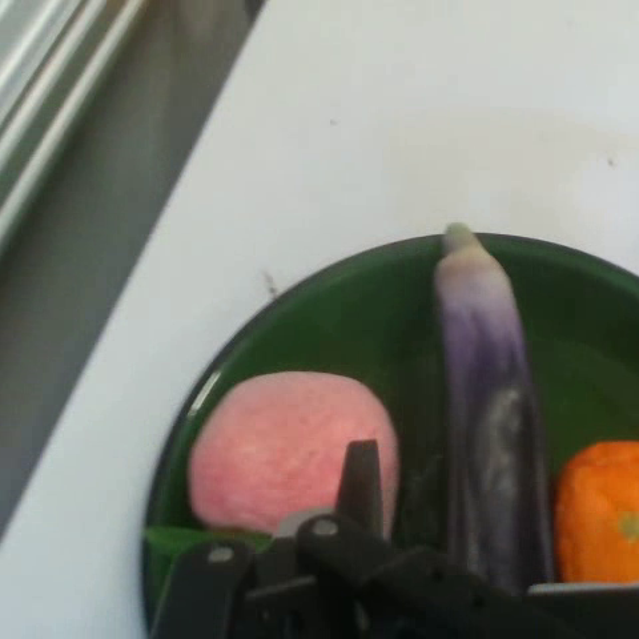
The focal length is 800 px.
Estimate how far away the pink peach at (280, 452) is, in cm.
25.9
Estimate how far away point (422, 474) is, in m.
0.302
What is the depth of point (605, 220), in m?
0.350
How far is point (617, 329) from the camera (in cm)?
30.8
